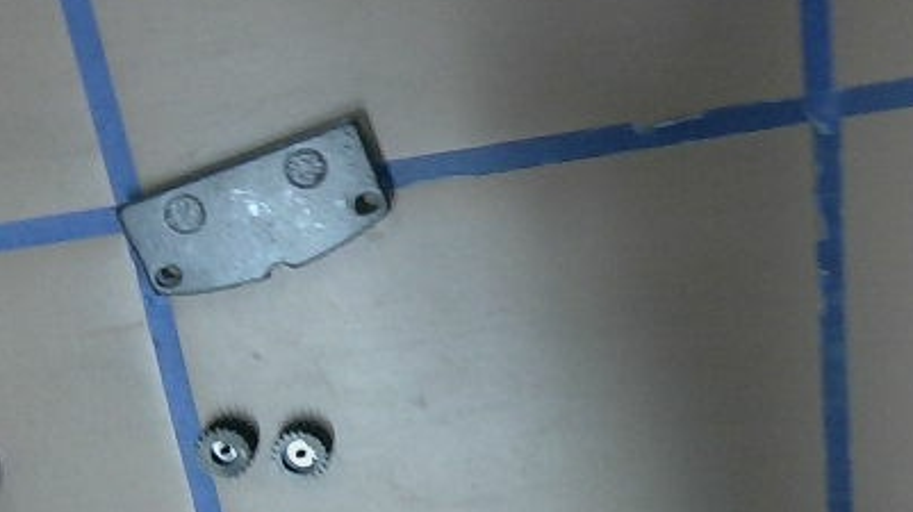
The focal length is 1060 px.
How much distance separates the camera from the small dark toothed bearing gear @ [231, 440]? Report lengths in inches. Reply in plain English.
The distance from the camera to the small dark toothed bearing gear @ [231, 440] is 15.3 inches.
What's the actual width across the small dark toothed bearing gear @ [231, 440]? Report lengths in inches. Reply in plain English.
The small dark toothed bearing gear @ [231, 440] is roughly 0.8 inches across.
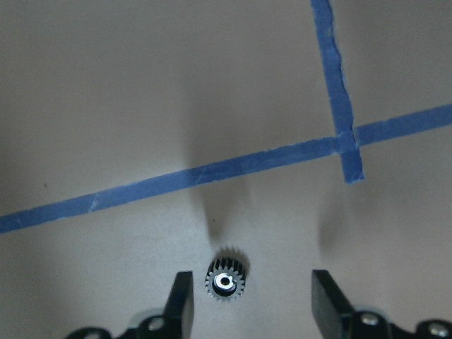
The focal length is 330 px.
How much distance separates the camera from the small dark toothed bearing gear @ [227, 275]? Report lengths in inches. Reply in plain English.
The distance from the camera to the small dark toothed bearing gear @ [227, 275] is 7.0 inches.
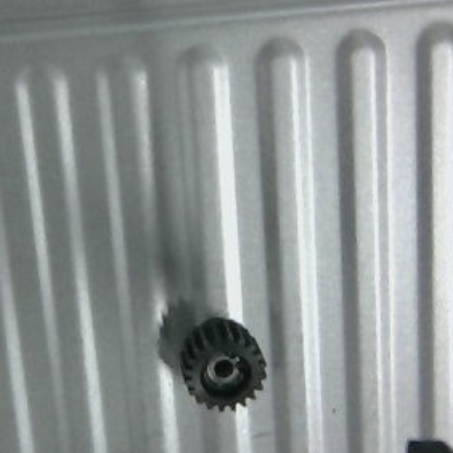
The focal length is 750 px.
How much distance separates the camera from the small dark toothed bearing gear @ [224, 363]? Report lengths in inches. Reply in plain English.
The distance from the camera to the small dark toothed bearing gear @ [224, 363] is 7.8 inches.
